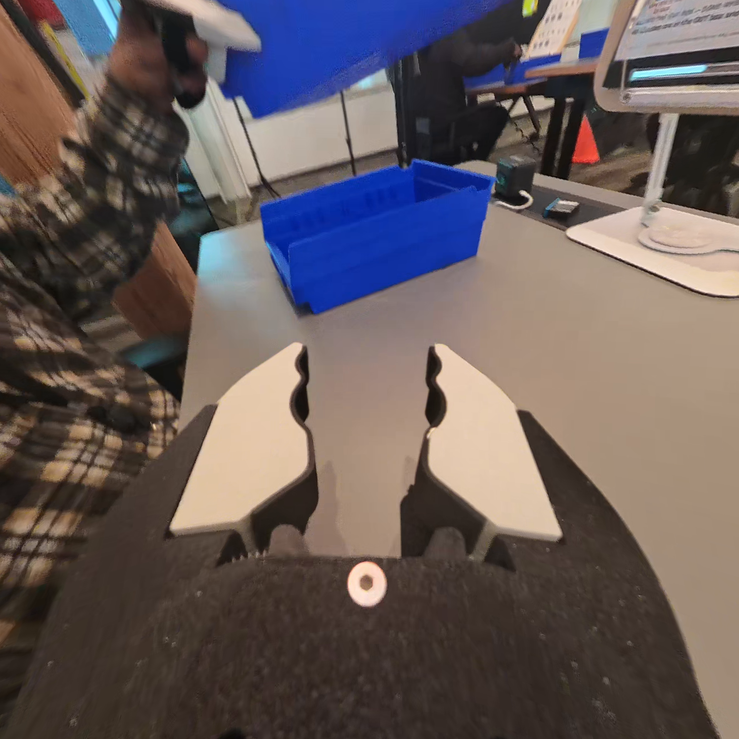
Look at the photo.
Input: Estimate the camera's range to the surface at (326, 46). (in millimetres) Number only.
Output: 283
Input: whether the surface at (325, 168) is farther from the viewer than the surface at (697, 611)
(Y/N)
Output: Y
Input: Say whether the surface at (230, 168) is located less than 9000 millimetres from the camera that shot this. (Y/N)
Output: Y
Input: How far does the camera sit from the surface at (699, 190), in millimetres? Number only.
Output: 1910
Input: For this image, determine the depth of the surface at (19, 688). (in millimetres) Number only.
Output: 214
